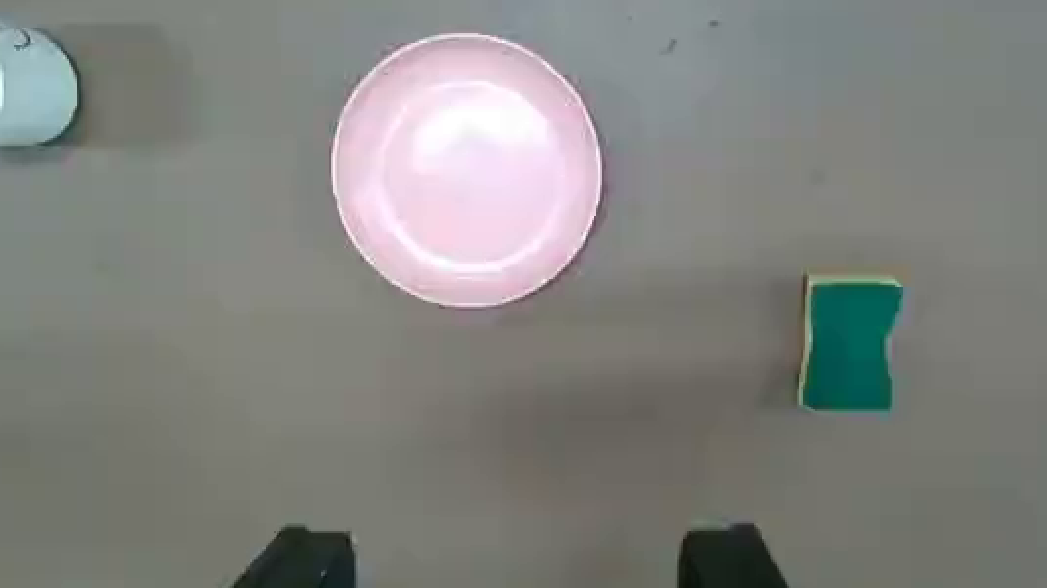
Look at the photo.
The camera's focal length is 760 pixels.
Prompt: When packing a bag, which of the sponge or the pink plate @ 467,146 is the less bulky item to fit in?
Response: the sponge

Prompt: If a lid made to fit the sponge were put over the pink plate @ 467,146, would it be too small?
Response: yes

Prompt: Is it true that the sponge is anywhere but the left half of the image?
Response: yes

